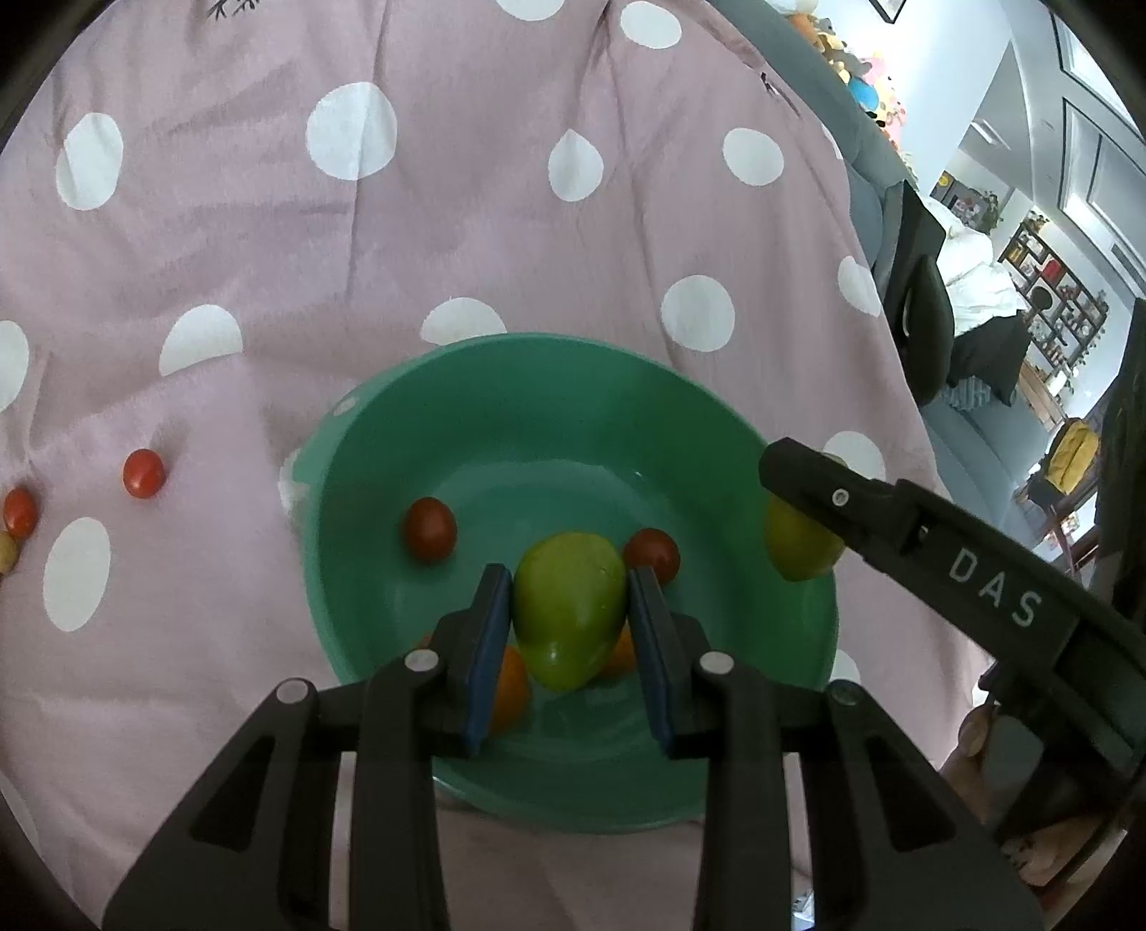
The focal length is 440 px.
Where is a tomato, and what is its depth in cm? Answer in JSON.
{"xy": [427, 525], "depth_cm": 18.6}
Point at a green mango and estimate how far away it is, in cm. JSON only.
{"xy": [571, 576], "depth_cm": 10.8}
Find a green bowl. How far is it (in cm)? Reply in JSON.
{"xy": [535, 435], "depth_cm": 23.6}
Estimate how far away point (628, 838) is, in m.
0.121
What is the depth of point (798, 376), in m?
0.345
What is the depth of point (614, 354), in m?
0.215
